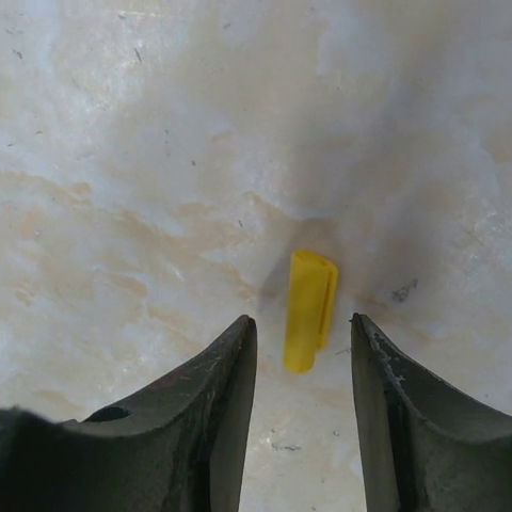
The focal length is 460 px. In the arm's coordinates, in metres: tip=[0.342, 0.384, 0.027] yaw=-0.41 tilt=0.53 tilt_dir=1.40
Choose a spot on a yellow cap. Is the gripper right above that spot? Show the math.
Yellow cap: at (314, 271)
Where the gripper would land: (303, 322)
Offset right in the image: about 0.003 m
Offset up in the image: about 0.019 m
Image right, in the arm's axes = (cos(yaw), sin(yaw)) = (cos(-0.41), sin(-0.41)) = (0.917, -0.399)
Image up, in the arm's axes = (-sin(yaw), cos(yaw)) = (0.399, 0.917)
Move = offset right * image right + offset up * image up = 0.003 * (0.917, -0.399) + 0.019 * (0.399, 0.917) = (0.010, 0.016) m
Goal = tip + move = (0.342, 0.384) + (0.010, 0.016) = (0.352, 0.400) m
Length of the move = sqrt(0.010^2 + 0.016^2) = 0.019 m
Lined up (within 0.02 m)? 0.019 < 0.02, so yes
